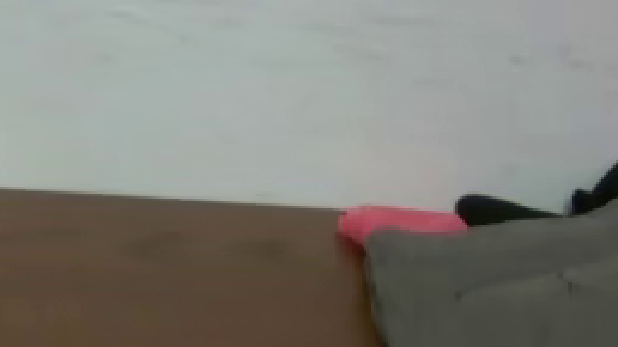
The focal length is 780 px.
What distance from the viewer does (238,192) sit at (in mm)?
620

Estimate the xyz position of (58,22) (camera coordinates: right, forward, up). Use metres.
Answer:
(-0.179, 0.550, 0.108)

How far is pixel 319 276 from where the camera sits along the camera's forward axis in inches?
21.11

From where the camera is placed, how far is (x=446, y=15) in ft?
1.960

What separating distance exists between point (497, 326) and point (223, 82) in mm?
269

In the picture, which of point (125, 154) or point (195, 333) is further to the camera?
point (125, 154)

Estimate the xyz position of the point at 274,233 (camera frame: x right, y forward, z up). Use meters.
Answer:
(-0.027, 0.590, -0.045)

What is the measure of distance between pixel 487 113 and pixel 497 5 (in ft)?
0.260

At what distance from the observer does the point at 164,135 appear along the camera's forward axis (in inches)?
23.33

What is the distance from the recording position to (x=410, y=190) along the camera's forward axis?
25.34 inches

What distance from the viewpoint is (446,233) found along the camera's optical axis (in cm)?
59.5

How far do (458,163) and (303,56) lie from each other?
0.153 meters

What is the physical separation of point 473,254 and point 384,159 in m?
0.141

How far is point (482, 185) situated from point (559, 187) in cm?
6.3

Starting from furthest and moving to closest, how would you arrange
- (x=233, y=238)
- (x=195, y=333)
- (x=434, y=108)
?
(x=434, y=108) > (x=233, y=238) > (x=195, y=333)

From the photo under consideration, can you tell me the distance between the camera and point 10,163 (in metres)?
0.581

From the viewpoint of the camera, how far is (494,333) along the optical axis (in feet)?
1.408

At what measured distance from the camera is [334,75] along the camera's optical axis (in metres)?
0.599

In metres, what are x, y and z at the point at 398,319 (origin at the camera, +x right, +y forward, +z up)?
(0.051, 0.463, -0.086)

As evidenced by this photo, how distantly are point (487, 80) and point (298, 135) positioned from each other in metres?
0.144

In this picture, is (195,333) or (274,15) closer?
(195,333)

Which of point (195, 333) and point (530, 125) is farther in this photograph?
point (530, 125)

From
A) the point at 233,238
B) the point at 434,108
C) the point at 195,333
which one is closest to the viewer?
the point at 195,333
